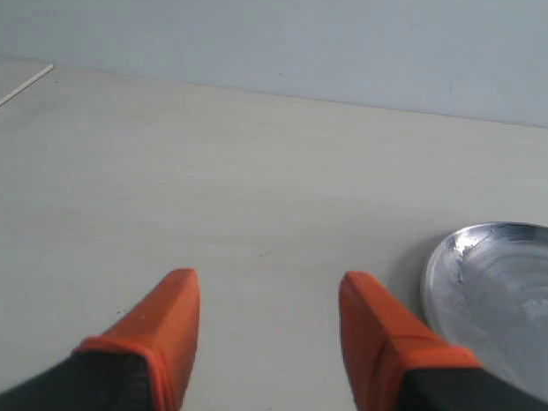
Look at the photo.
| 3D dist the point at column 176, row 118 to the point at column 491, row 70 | 44.4 cm |
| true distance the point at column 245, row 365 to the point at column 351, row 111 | 44.1 cm |
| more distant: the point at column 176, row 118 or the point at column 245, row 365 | The point at column 176, row 118 |
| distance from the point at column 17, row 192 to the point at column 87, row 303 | 16.9 cm |
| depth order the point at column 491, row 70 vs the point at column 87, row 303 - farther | The point at column 491, row 70 |
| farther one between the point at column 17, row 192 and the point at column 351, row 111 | The point at column 351, row 111 |
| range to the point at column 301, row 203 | 44.8 cm |
